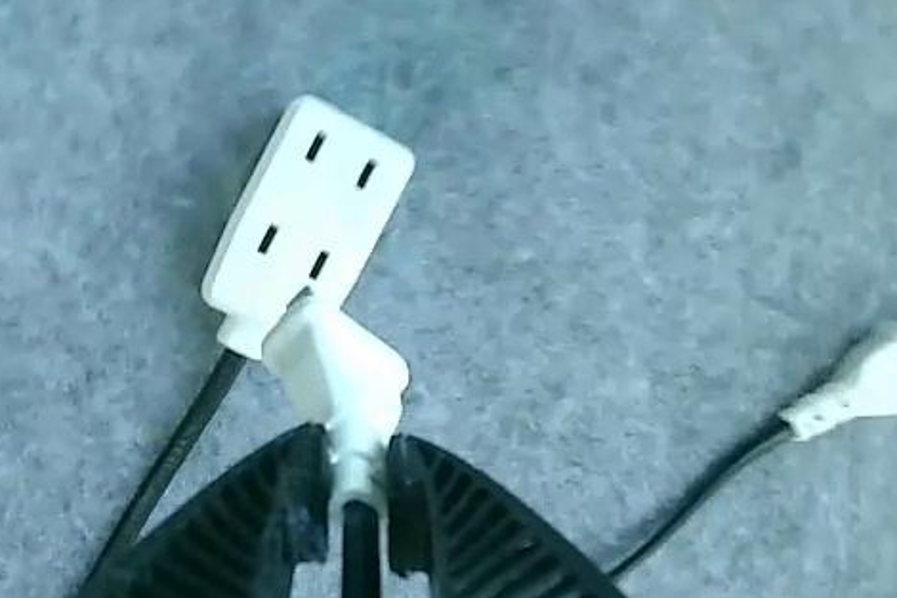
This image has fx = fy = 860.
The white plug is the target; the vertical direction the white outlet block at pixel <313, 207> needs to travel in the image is down.
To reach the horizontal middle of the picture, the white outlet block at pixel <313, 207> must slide right.
